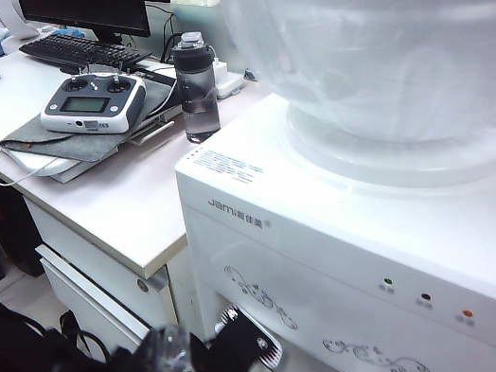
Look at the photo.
gripper lateral delta to the dispenser:
right by 0.09 m
forward end effector travel left to the dispenser:
0.18 m
